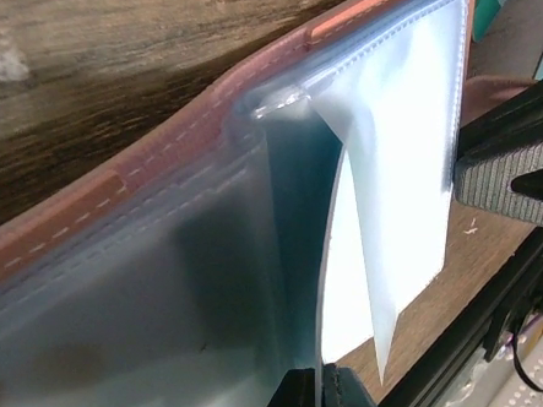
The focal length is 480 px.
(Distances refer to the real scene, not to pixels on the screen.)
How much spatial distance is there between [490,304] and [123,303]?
0.336 metres

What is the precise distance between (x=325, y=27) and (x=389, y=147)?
32 mm

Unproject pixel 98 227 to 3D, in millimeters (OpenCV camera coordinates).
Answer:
(-22, 3, 64)

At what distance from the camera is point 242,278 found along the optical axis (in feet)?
0.281

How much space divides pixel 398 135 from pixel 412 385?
0.221m

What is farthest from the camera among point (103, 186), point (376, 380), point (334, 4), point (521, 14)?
point (376, 380)

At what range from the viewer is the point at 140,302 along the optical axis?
0.070 m

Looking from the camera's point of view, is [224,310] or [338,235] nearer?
[224,310]

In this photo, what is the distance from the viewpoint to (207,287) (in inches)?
3.13

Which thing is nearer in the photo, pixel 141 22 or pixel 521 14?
pixel 141 22

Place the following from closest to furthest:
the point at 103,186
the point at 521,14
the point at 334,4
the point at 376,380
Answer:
the point at 103,186, the point at 334,4, the point at 521,14, the point at 376,380

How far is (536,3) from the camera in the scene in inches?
6.29

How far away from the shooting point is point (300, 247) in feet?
0.318

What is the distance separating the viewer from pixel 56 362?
0.063m

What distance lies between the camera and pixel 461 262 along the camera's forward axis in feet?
0.770

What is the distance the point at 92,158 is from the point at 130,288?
19mm

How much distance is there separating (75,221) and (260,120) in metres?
0.031

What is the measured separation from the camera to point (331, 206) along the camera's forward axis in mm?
99

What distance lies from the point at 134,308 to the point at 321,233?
0.044m

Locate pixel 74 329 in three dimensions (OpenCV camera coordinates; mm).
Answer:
(-25, 16, 63)

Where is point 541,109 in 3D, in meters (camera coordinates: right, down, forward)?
(0.076, -0.027, 0.130)

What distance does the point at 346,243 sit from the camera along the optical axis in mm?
109
